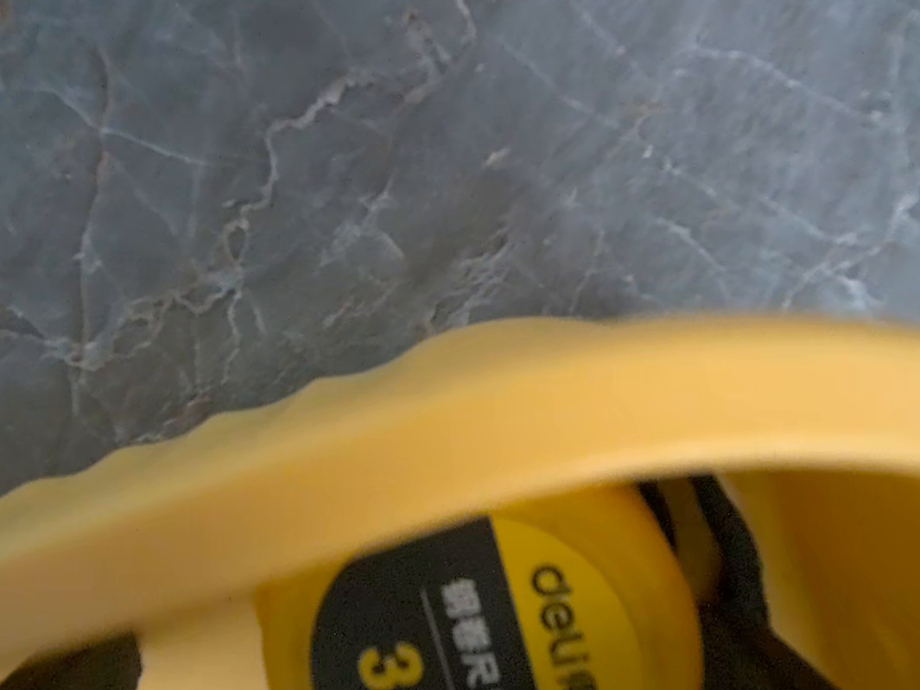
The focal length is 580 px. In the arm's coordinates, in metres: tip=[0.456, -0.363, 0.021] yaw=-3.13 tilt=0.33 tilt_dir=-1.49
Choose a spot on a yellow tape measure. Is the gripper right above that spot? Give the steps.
Yellow tape measure: pixel (482, 674)
Spot straight below the gripper: (400, 646)
Error right in the image ~ 0.011 m
Error up in the image ~ 0.014 m (measured in the arm's xy plane; from this camera angle, the point appears below the landing spot)
Image right, in the arm's axes = (cos(yaw), sin(yaw)) = (cos(-3.13), sin(-3.13)) = (-1.000, -0.012)
Image up, in the arm's axes = (-sin(yaw), cos(yaw)) = (0.012, -1.000)
Move = error right * image right + error up * image up = 0.011 * (-1.000, -0.012) + 0.014 * (0.012, -1.000) = (-0.011, -0.014) m
Target = tip + move = (0.456, -0.363) + (-0.011, -0.014) = (0.445, -0.377) m
Length of the move = sqrt((-0.011)**2 + (-0.014)**2) = 0.018 m
Lined up (within 0.02 m)? 0.018 < 0.02, so yes
